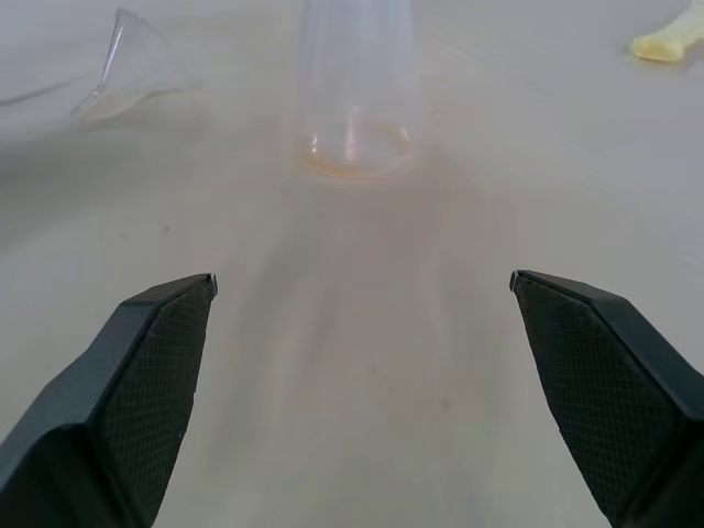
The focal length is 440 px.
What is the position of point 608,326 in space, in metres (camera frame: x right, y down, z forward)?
(0.043, 0.010, 0.070)

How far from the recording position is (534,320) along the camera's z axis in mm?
95

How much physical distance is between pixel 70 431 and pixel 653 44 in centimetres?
52.2

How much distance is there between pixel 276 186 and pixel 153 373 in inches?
7.76

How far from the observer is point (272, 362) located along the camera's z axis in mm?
168

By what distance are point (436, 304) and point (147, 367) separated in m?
0.139

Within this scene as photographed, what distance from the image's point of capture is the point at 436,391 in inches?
6.14

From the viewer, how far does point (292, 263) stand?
208 millimetres

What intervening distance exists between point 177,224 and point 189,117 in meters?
0.121

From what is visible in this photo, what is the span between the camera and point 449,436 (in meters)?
0.139

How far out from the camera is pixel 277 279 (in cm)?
20.0

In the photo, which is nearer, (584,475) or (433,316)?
(584,475)

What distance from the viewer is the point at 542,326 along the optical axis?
90mm

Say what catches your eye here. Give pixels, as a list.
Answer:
- small transparent funnel (127, 68)

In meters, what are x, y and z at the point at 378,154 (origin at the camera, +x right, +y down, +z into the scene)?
(0.022, -0.071, 0.282)

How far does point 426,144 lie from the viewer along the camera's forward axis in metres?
0.291

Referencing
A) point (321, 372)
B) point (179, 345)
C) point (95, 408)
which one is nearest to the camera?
point (95, 408)

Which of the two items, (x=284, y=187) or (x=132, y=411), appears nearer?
(x=132, y=411)
